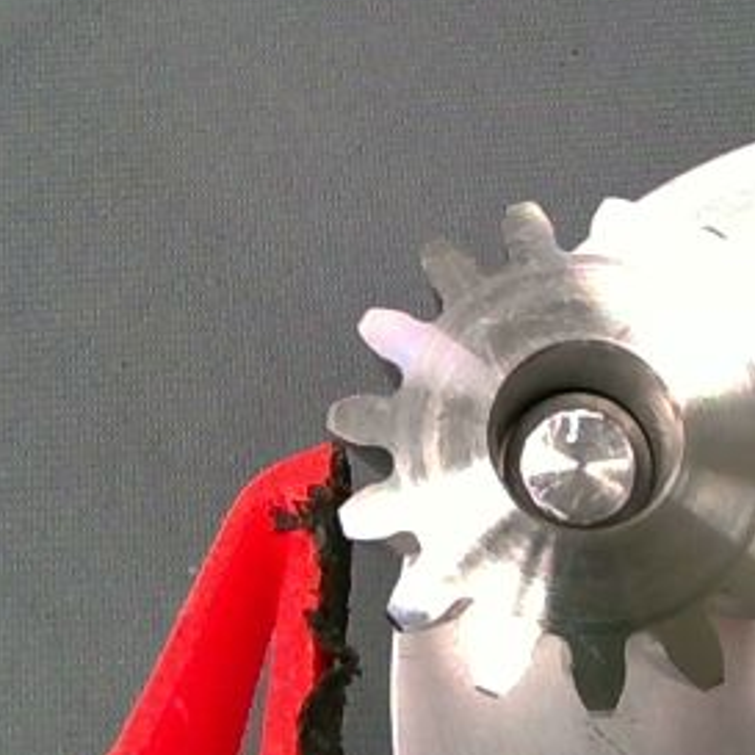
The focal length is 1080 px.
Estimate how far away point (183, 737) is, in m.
0.067
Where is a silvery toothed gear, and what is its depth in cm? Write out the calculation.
Location: (593, 413)
Opposite edges: (579, 251), (591, 710)
Size in pixels = sqrt((591 - 579)^2 + (710 - 251)^2) = 459 px
Real size ≈ 3.5 cm
Distance from the camera = focal length * real size / size in pixels = 1080 * 3.5 / 459 = 8.2 cm
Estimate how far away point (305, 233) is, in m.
0.140
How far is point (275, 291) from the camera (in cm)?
13.8
